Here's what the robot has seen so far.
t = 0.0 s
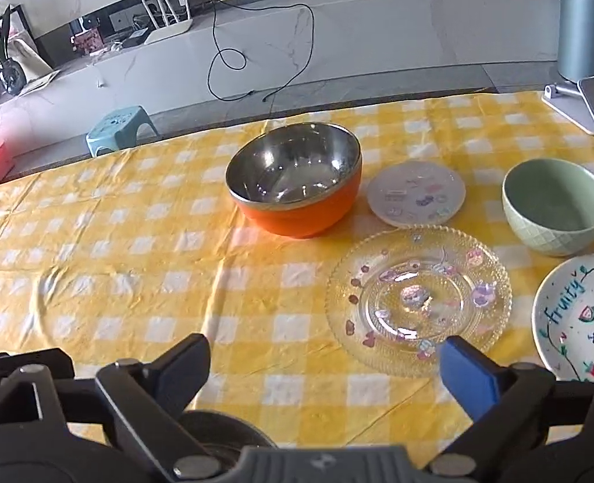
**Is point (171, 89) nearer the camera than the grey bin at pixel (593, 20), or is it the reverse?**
the grey bin at pixel (593, 20)

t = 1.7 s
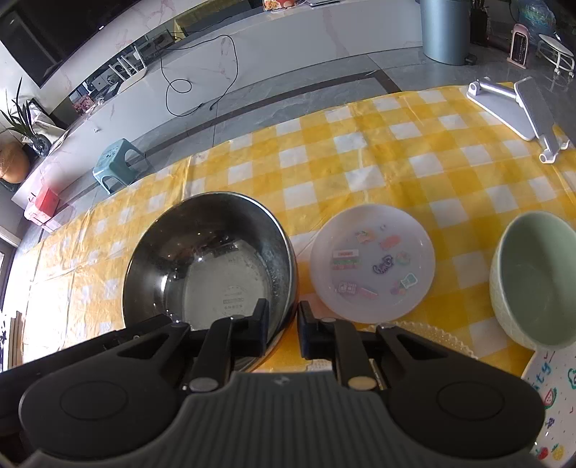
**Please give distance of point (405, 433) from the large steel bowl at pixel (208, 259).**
15.9 cm

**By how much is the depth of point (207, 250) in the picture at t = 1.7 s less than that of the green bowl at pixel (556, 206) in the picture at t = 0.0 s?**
16.8 cm

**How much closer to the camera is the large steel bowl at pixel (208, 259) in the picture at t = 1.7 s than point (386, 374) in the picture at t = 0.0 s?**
12.6 cm

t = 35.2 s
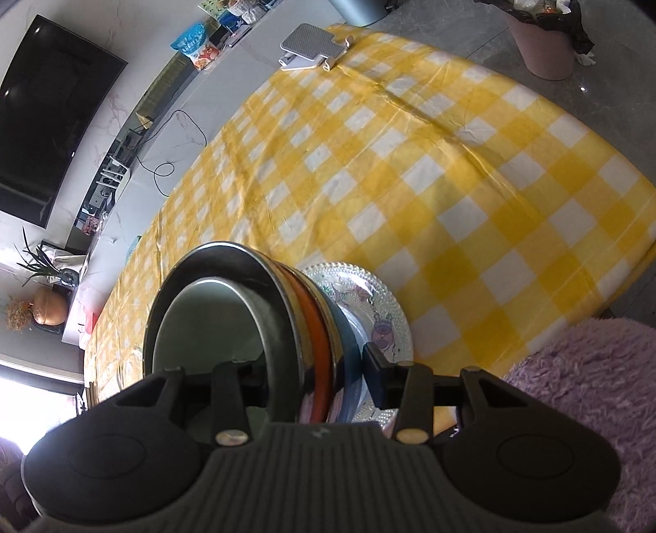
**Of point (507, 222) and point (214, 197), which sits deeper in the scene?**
point (214, 197)

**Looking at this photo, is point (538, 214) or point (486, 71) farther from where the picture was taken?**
point (486, 71)

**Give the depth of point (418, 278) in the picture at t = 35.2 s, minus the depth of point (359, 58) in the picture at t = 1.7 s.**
-83.7 cm

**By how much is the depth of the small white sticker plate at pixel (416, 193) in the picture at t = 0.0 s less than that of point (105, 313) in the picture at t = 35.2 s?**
25.3 cm

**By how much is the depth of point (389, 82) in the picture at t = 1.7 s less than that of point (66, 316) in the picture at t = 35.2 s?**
96.1 cm

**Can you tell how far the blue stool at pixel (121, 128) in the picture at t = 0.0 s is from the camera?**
137.4 cm

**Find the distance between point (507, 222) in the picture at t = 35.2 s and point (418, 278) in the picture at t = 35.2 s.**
7.9 cm

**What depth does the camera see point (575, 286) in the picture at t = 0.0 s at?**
30.1 cm

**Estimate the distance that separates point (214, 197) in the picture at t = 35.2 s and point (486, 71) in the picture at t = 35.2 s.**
40.5 cm

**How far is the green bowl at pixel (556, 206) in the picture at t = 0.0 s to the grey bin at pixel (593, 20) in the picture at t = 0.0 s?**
122.0 cm

